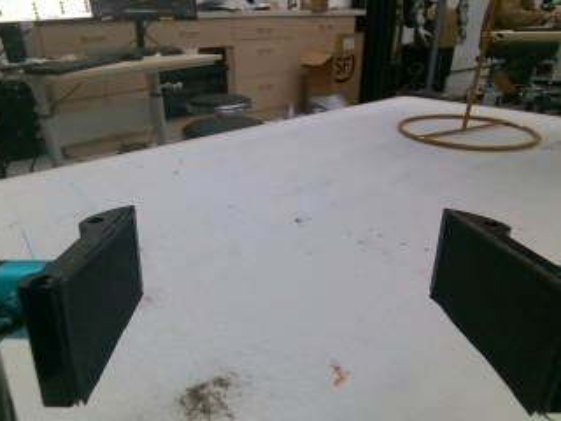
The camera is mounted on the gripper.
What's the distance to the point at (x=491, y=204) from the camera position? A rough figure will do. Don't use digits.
Thirty-one centimetres
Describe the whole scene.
Two black gripper jaws are spread apart above a white tabletop with a dark smudge and a small reddish scrap on it. A gold-coloured ring base with an upright rod stands at the far right of the table. Behind it is a workspace with drawers, a desk with a keyboard, a black stool, a cardboard box and a partly visible seated person.
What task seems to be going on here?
No clear task; gripper open over a table
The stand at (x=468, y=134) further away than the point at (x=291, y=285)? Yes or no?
Yes
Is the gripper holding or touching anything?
No, its jaws are open with nothing held between them.
